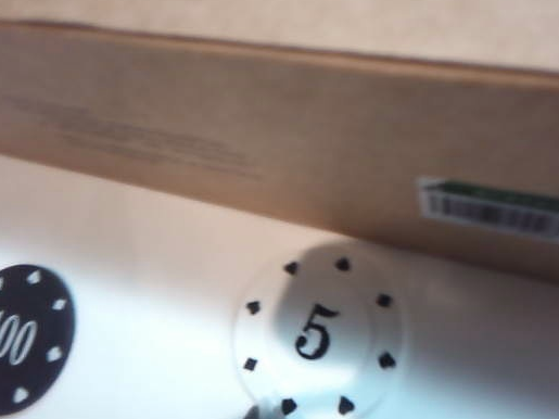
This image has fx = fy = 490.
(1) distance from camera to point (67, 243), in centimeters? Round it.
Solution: Roughly 14 centimeters
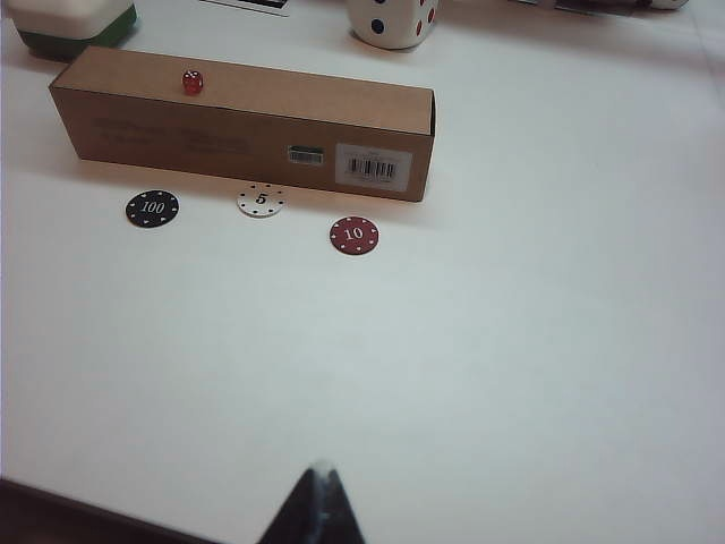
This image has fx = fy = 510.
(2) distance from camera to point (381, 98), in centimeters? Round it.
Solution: Roughly 41 centimeters
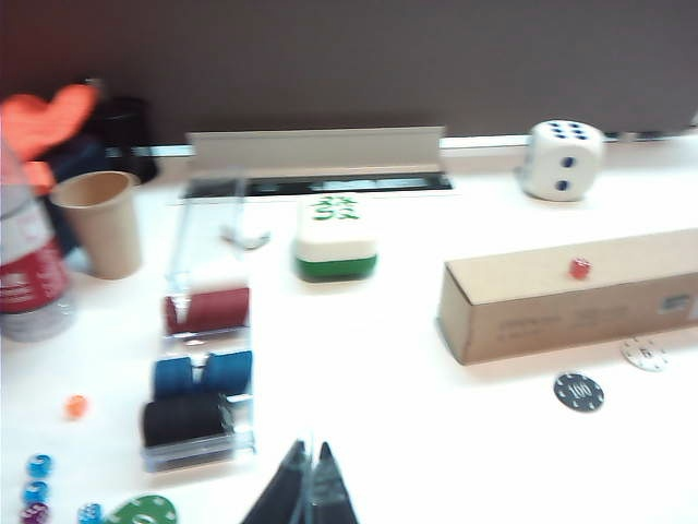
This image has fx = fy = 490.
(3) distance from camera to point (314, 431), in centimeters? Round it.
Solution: Roughly 37 centimeters
